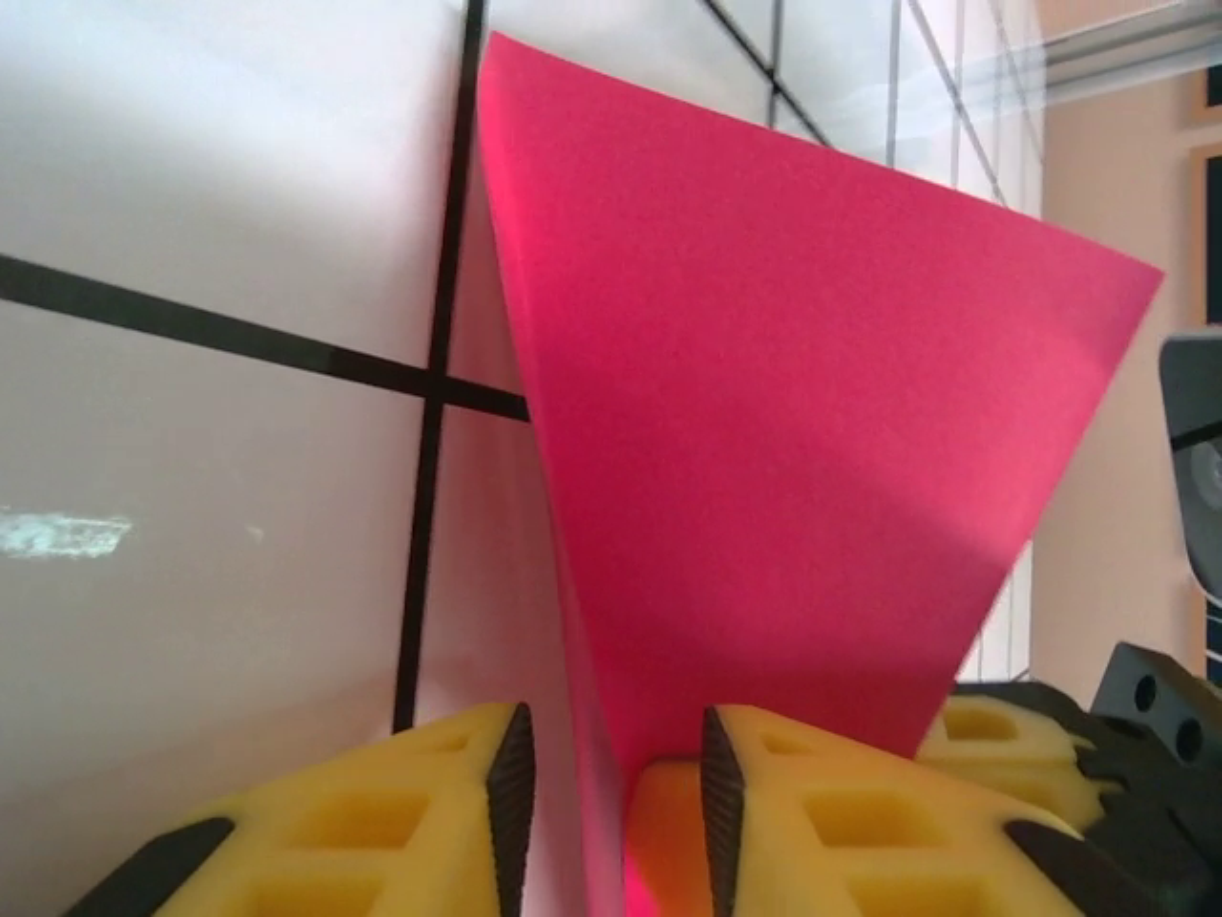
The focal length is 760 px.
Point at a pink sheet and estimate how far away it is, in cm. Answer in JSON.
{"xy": [816, 373], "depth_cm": 10.5}
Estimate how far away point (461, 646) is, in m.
0.109
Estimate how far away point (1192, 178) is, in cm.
61.0
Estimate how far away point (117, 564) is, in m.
0.073
